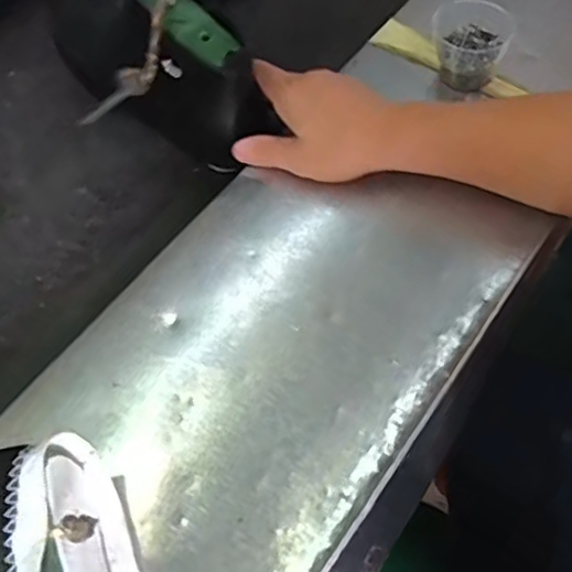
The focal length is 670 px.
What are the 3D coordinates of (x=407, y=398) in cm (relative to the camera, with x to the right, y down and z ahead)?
(7.9, 7.2, 42.6)

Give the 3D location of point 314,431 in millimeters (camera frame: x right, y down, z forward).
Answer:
(20, 91, 424)

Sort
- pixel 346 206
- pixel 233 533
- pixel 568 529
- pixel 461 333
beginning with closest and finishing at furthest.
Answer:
pixel 233 533, pixel 461 333, pixel 346 206, pixel 568 529

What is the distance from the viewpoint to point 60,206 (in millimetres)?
579

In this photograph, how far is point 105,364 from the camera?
1.498 feet

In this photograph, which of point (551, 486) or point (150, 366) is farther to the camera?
point (551, 486)

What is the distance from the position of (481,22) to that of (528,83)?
6.6cm

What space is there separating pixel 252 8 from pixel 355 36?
0.361 ft

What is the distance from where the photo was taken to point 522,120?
16.49 inches

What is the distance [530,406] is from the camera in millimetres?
576

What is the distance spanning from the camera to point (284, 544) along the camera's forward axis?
0.39 m

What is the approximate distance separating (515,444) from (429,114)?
0.31 metres

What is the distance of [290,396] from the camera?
0.43m

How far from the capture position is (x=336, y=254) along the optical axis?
478mm

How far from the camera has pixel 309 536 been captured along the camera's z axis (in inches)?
15.55

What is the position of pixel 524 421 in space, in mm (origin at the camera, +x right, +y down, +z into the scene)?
(211, 119, 576)

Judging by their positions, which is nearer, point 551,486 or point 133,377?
point 133,377

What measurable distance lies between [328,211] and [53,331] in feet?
0.74

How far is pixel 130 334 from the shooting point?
465 millimetres

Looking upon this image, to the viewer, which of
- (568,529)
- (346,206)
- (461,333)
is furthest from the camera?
(568,529)

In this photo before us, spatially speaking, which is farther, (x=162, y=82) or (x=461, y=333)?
(x=162, y=82)

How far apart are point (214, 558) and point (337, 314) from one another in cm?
17.0
